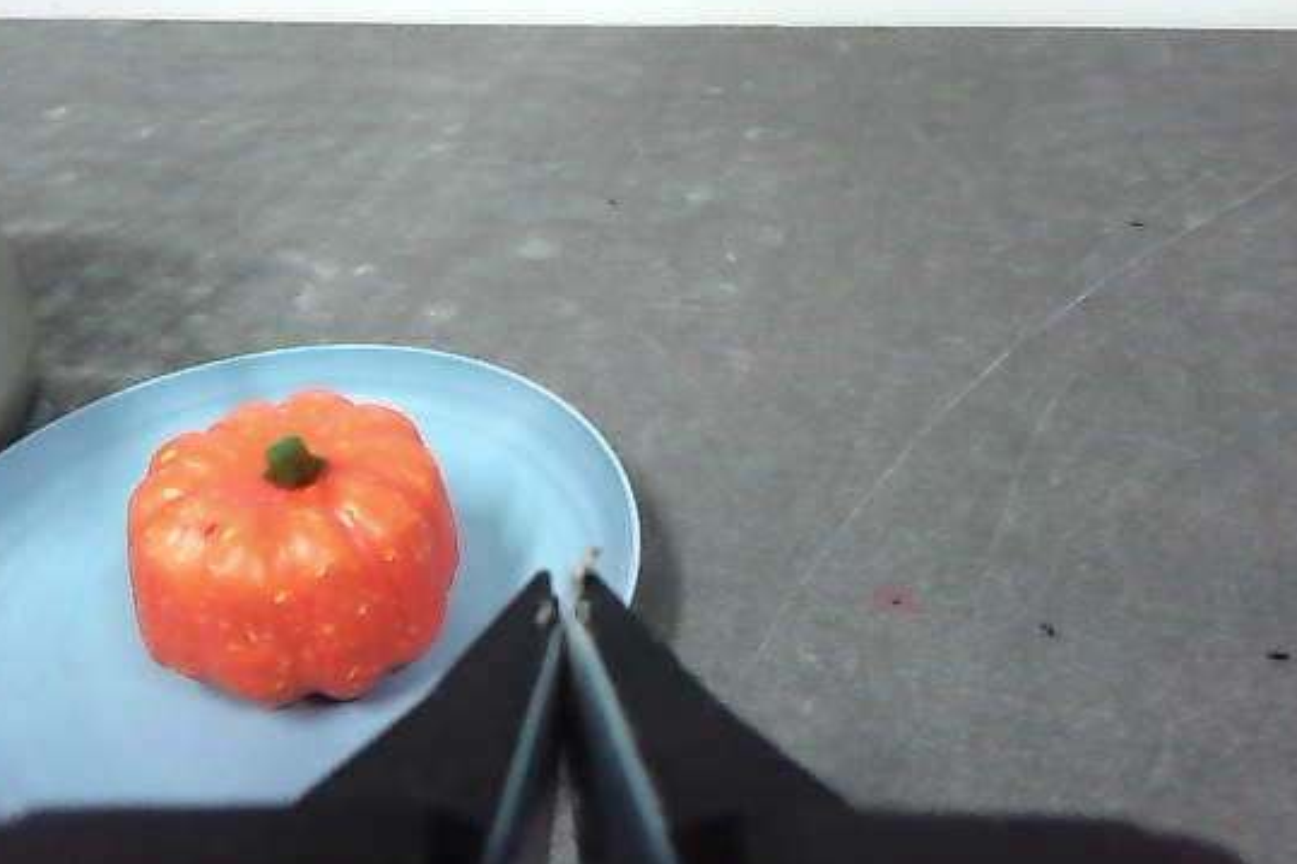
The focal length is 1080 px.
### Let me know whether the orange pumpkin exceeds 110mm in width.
no

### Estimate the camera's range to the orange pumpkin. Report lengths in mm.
242

